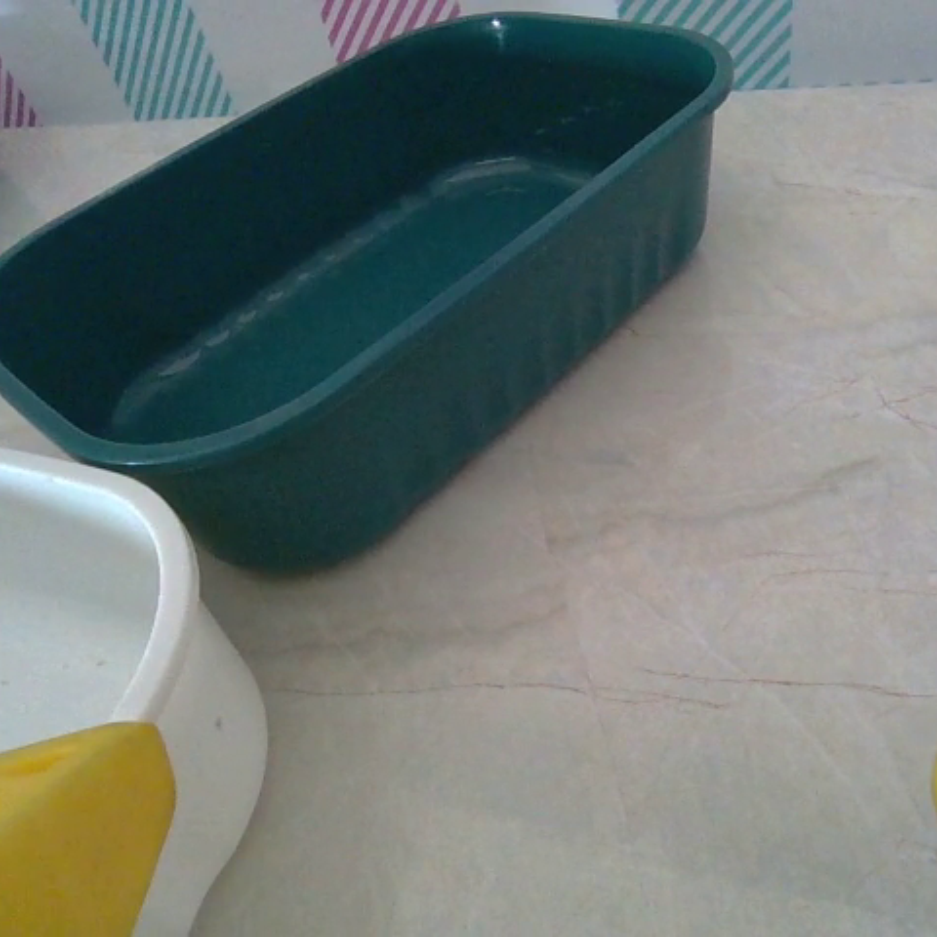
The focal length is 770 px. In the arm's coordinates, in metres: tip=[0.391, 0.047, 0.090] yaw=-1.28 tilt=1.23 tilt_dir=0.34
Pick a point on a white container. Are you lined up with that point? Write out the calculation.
White container: pixel (69, 623)
Where the gripper would land if lowered vertically: (611, 928)
Error right in the image ≈ -0.152 m
Error up in the image ≈ 0.083 m
Image right, in the arm's axes = (cos(yaw), sin(yaw)) = (cos(-1.28), sin(-1.28)) = (0.287, -0.958)
Image up, in the arm's axes = (-sin(yaw), cos(yaw)) = (0.958, 0.287)
Move = error right · image right + error up · image up = -0.152 · (0.287, -0.958) + 0.083 · (0.958, 0.287) = (0.036, 0.169) m
New position = tip + move = (0.391, 0.047) + (0.036, 0.169) = (0.427, 0.216) m
Length of the move = √(0.036² + 0.169²) = 0.173 m
Lined up (within 0.02 m)? 0.173 ≥ 0.02, so no
